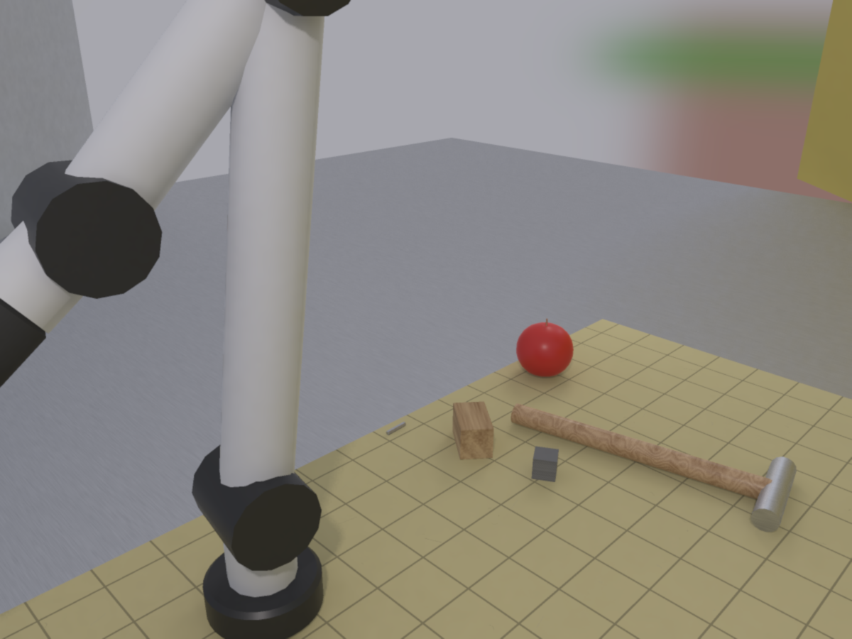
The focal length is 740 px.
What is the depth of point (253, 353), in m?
0.537
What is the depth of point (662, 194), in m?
5.001
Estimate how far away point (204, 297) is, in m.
3.187
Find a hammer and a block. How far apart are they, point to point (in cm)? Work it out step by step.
Hammer: pixel (676, 463), depth ≈ 82.3 cm
Block: pixel (544, 463), depth ≈ 81.5 cm
Difference in the image plane ≈ 14.7 cm
Depth difference = 82.3 − 81.5 = 0.8 cm
Straight-line distance = √(difference in the image plane² + depth difference²) = √(14.7² + 0.8²) = 14.7 cm
